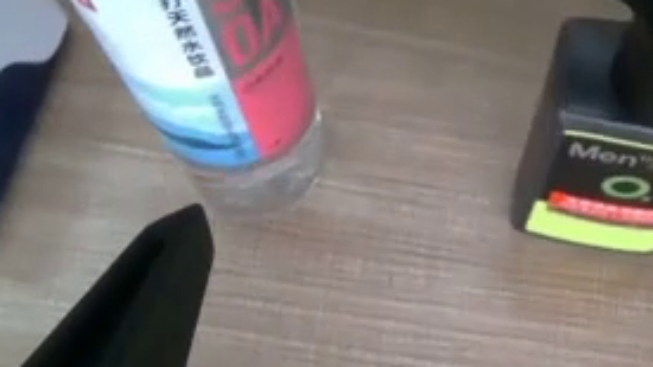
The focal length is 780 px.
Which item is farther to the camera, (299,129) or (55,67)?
(55,67)

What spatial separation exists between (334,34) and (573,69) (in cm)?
15.5

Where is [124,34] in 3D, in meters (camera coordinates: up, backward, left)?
(0.036, -0.203, 0.048)

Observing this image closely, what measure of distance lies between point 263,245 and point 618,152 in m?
0.150

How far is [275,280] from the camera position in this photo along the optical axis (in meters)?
0.307

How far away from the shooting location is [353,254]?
307 mm

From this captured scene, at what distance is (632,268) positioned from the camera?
293 mm

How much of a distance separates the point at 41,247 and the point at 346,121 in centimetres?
13.1

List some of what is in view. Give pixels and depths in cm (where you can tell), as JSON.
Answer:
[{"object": "water bottle", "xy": [195, 20]}, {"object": "pump bottle", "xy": [642, 117], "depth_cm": 20.1}]

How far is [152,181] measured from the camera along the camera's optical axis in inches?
12.92

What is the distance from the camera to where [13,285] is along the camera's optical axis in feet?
1.038

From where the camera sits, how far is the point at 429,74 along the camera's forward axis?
0.337 metres

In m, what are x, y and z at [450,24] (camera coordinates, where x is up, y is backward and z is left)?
(0.070, -0.346, -0.056)

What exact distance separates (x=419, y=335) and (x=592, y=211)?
0.268 ft

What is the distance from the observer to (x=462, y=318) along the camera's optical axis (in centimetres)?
29.2

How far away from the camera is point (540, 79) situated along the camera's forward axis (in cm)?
33.1
